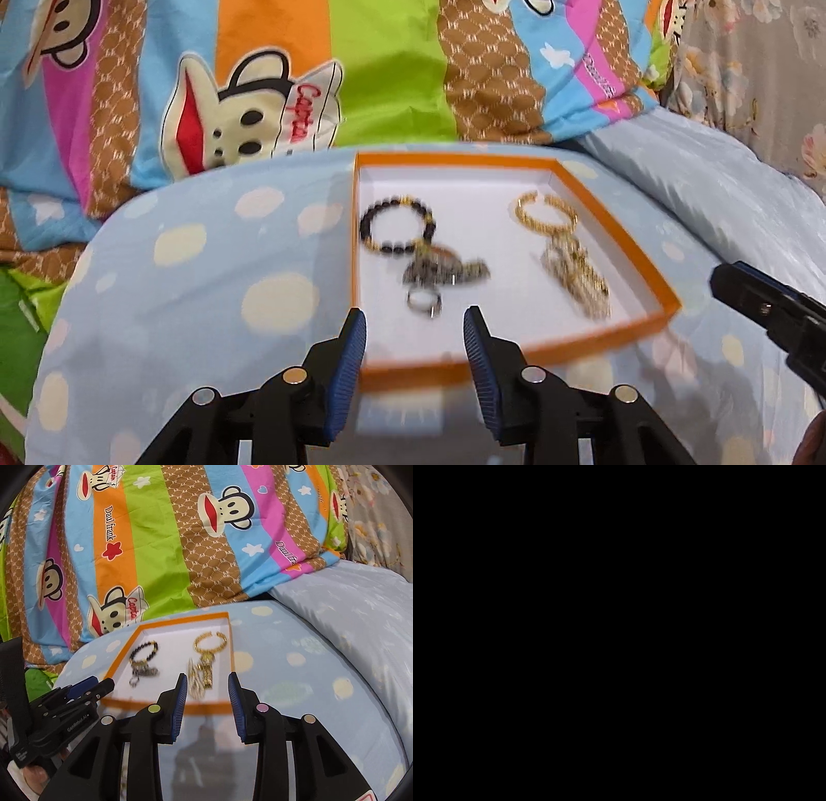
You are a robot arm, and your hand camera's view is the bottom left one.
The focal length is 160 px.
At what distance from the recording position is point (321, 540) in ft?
1.333

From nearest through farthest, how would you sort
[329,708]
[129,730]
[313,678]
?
[129,730], [329,708], [313,678]

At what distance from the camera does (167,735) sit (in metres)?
0.063

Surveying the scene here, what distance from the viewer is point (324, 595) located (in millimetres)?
286

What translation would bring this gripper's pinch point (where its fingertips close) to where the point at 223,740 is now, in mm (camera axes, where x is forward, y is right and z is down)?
(18, 15, 72)

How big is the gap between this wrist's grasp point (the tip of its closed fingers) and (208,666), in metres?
0.108

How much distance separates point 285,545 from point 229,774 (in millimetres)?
591

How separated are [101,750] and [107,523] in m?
0.605

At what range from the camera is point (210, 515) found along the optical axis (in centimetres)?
39.4

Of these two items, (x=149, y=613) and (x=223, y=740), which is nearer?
(x=223, y=740)

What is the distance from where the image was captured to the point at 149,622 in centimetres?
40.3

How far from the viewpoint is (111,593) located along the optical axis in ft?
1.287

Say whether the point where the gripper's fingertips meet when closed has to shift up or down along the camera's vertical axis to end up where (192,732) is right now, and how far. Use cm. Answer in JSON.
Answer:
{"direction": "down", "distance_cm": 7.0}

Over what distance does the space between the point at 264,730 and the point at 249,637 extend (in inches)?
9.26

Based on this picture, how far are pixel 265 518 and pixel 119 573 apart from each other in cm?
51.0

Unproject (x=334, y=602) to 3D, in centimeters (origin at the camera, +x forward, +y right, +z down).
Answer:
(25.6, 27.1, -7.8)

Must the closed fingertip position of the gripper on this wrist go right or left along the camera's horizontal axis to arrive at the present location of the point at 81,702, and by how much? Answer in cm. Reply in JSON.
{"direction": "left", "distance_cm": 12.8}

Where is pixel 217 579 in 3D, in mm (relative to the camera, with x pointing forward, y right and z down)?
(413, 26, -162)

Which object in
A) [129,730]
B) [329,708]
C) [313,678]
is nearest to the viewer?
[129,730]

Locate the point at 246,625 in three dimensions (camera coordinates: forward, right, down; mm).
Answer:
(317, 77, -27)

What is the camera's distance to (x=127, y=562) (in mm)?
393

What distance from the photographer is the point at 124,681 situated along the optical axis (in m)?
0.250

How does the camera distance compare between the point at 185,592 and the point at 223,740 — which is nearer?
the point at 223,740

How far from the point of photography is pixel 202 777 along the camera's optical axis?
115 mm

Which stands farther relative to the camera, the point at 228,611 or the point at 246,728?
the point at 228,611

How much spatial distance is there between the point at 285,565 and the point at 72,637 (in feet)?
2.393

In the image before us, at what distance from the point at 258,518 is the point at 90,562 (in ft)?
1.838
